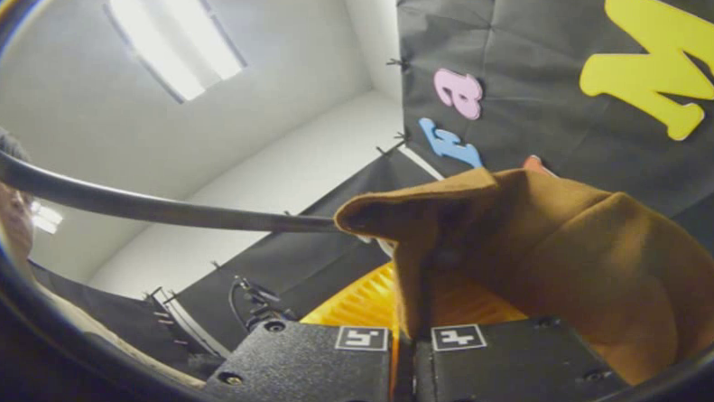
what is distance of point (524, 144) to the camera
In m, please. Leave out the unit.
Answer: 0.60
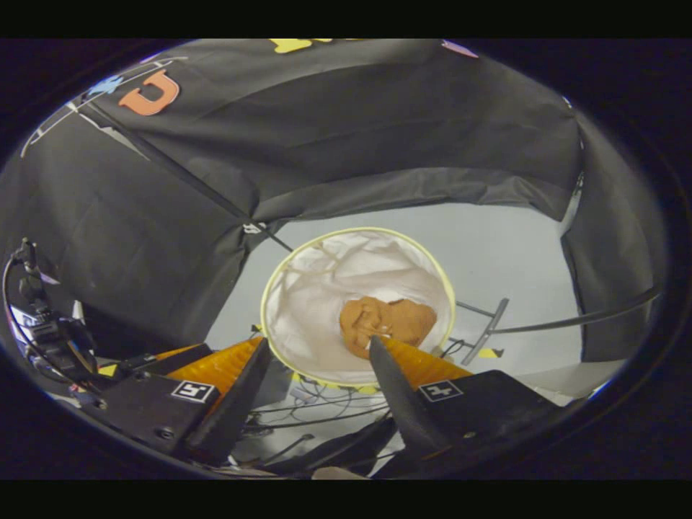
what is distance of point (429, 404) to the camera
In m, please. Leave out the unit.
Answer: 0.06
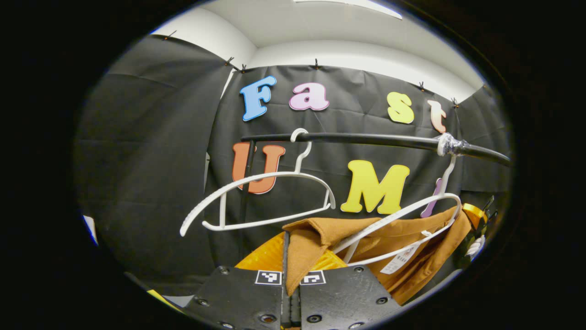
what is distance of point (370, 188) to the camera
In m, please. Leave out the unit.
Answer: 0.60
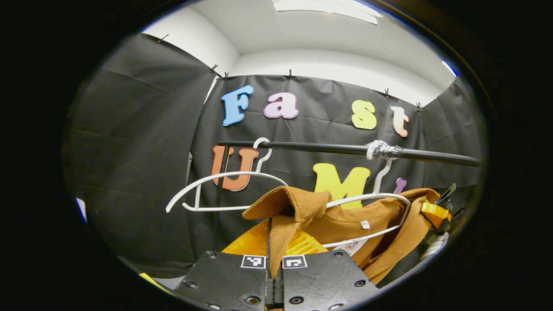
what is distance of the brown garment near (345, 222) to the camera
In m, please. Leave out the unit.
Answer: 0.15
